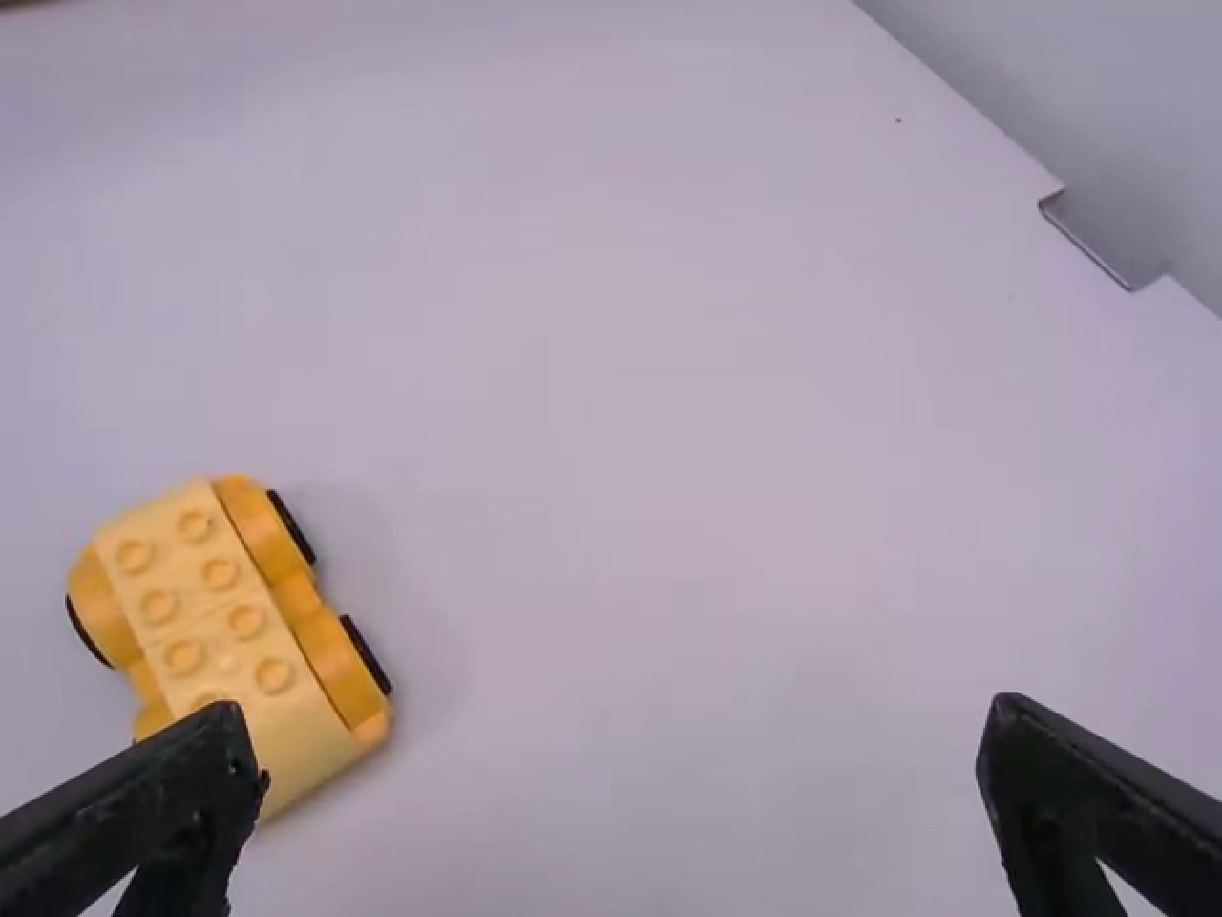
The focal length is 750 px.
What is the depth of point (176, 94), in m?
0.330
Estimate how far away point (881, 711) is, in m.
0.241
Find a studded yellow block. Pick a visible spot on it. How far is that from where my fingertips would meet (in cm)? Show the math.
Where the fingertips would meet: at (618, 742), depth ≈ 9.5 cm
Studded yellow block: at (193, 597), depth ≈ 19.0 cm
Ahead = object depth - fingertip depth = 19.0 - 9.5 = 9.5 cm
Right of the fingertips ≈ -10.8 cm
Down from the fingertips ≈ -0.2 cm
Distance = sqrt(ahead^2 + right^2 + down^2) = sqrt(9.5^2 + (-10.8)^2 + (-0.2)^2) = 14.4 cm
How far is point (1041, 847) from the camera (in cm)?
8.2
